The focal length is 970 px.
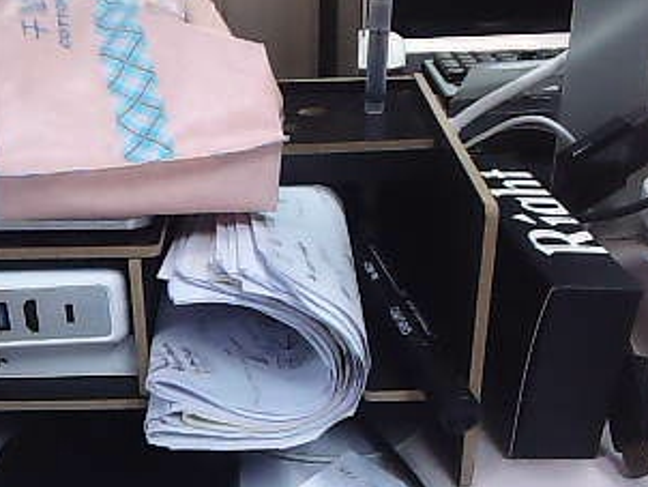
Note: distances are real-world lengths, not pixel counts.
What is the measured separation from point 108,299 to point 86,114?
7.1 centimetres

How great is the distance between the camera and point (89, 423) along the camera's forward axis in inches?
15.68

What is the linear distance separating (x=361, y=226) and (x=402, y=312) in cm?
7.4

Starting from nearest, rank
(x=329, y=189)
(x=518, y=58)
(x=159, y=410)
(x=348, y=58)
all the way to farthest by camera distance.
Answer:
(x=159, y=410), (x=329, y=189), (x=348, y=58), (x=518, y=58)

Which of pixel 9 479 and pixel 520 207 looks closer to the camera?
pixel 9 479

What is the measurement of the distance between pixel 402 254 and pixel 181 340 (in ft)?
0.435

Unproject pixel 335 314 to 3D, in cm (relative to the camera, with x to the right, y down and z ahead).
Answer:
(0.4, 2.4, 32.9)

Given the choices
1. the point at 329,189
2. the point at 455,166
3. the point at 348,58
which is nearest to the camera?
the point at 455,166

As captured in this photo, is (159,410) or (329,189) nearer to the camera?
(159,410)

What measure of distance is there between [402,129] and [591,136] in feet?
0.707

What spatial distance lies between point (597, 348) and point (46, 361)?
8.59 inches

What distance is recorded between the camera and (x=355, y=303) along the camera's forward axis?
0.344m

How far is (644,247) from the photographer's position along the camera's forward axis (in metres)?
0.637

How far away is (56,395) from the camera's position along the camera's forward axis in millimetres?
378

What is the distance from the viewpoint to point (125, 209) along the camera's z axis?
342 mm

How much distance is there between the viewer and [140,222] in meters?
0.352

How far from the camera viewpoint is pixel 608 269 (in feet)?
1.342

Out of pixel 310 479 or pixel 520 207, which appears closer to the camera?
pixel 310 479

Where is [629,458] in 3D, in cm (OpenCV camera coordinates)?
(12.4, 8.9, 41.4)

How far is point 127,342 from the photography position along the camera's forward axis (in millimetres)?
378

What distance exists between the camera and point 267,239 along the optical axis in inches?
14.06

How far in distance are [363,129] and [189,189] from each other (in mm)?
123

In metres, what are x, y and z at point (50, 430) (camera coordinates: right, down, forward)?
(-0.114, 0.078, 0.395)
